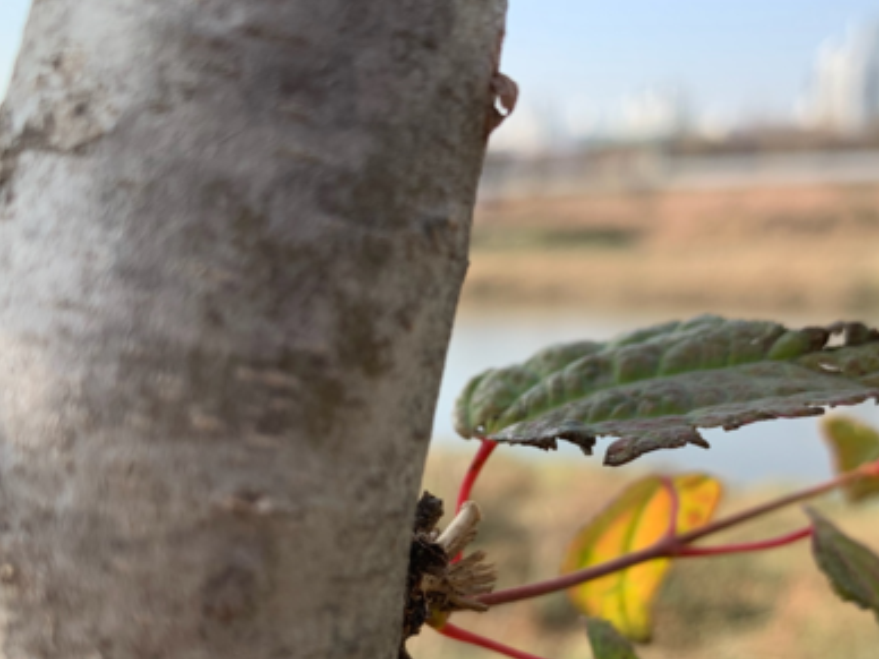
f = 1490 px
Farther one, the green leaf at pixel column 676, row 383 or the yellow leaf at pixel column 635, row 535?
yellow leaf

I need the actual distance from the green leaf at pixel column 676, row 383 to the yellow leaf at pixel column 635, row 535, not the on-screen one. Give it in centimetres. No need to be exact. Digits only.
7

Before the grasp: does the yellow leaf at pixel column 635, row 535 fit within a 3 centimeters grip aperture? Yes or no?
Yes.

